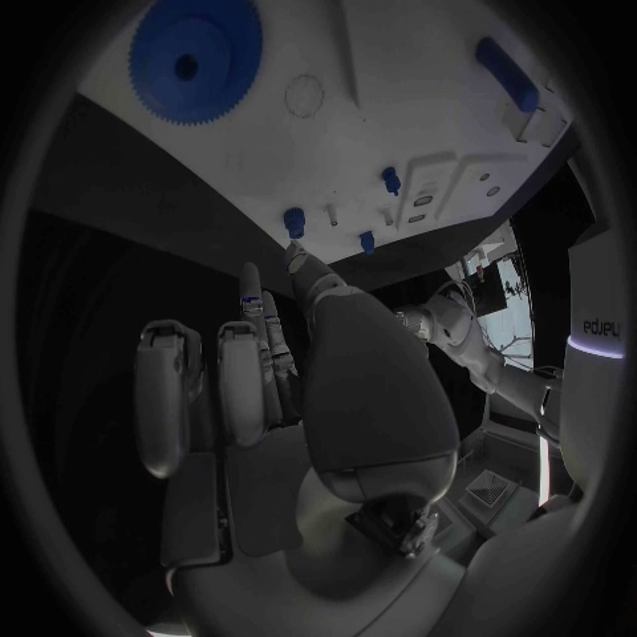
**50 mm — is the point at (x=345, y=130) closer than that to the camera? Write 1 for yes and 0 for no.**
0

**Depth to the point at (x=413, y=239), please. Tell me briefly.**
Maybe 302 mm.

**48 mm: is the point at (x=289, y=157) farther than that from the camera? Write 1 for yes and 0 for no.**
1

